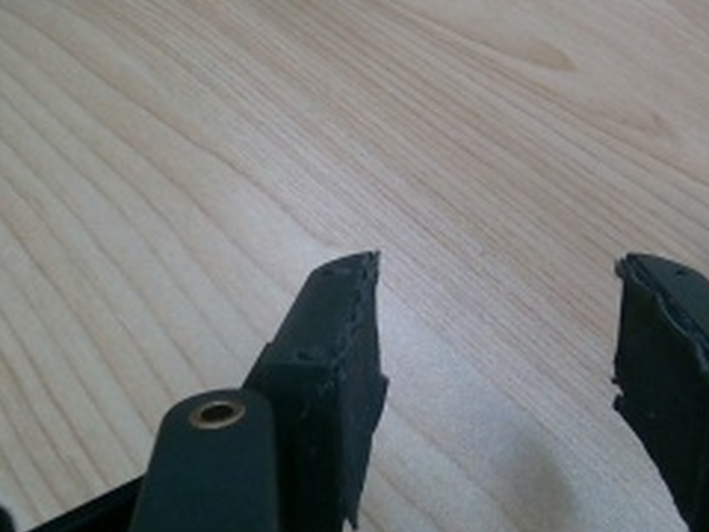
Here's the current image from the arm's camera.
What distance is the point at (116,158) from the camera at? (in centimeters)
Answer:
Estimated at 18.2 centimeters.
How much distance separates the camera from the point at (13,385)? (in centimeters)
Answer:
15.1 centimeters.
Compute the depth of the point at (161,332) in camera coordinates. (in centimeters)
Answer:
I'd say 15.5 centimeters.
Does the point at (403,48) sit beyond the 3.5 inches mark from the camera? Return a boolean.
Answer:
True
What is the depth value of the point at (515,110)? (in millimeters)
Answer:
182 millimeters, roughly.
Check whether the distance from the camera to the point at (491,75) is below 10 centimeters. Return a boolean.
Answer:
False
